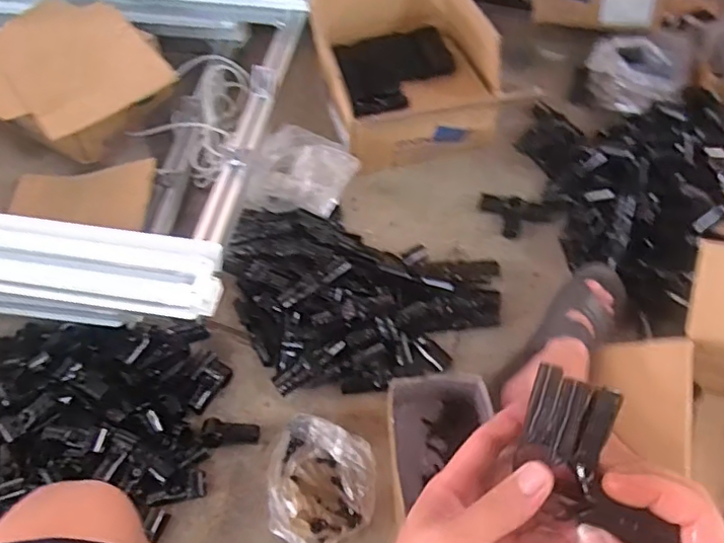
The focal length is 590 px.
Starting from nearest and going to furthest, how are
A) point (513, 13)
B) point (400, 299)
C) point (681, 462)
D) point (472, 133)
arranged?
point (681, 462)
point (400, 299)
point (472, 133)
point (513, 13)

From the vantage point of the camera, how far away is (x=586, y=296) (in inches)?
35.12

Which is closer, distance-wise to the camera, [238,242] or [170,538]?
[170,538]

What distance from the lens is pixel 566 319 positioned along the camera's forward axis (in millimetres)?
860

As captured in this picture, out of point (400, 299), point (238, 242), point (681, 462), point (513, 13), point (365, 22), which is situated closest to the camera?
point (681, 462)

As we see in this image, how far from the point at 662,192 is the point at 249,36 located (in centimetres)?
98.1

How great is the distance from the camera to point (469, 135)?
1.168m

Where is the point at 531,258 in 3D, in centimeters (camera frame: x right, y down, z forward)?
(30.3, -2.2, 105.8)

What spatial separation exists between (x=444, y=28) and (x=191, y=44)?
0.587 m

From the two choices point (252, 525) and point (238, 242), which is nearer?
point (252, 525)

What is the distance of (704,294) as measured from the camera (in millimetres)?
820

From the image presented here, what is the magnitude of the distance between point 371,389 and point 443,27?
852 millimetres

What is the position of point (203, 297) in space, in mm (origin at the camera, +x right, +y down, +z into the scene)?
(-214, 35, 800)

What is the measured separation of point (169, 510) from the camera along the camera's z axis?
2.663 feet

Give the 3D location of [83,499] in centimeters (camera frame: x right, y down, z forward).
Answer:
(-20.2, 16.6, 42.9)

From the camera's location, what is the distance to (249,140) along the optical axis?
1073mm

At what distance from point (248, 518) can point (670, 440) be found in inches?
21.89

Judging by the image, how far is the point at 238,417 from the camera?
89.8 centimetres

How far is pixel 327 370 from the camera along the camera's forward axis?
903 mm

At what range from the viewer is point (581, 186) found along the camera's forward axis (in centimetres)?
108.3

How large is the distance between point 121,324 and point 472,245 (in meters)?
0.607

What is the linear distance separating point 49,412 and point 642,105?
1250 mm

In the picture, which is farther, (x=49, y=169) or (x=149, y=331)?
(x=49, y=169)
